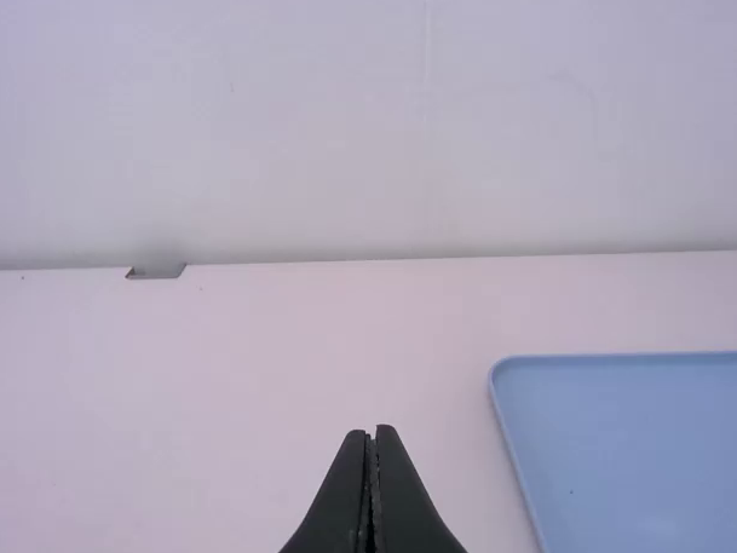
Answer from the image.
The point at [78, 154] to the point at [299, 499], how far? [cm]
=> 46.8 cm.
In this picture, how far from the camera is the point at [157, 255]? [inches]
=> 23.7 in.
